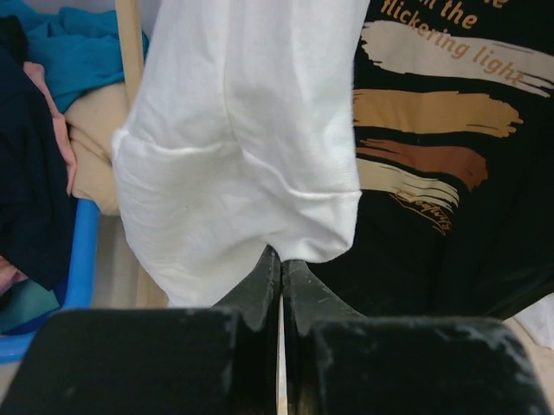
the black shirt at pixel (433, 173) z distance from camera: 37.6 cm
measured depth of pixel (184, 171): 13.7 cm
which nearer pixel (124, 110) or pixel (380, 162): pixel (124, 110)
Euclidean the black shirt at pixel (433, 173)–pixel (21, 328): 46.6 cm
camera-to-pixel (311, 81) distance: 11.3 cm
nearer of pixel (50, 22) and pixel (177, 100): pixel (177, 100)
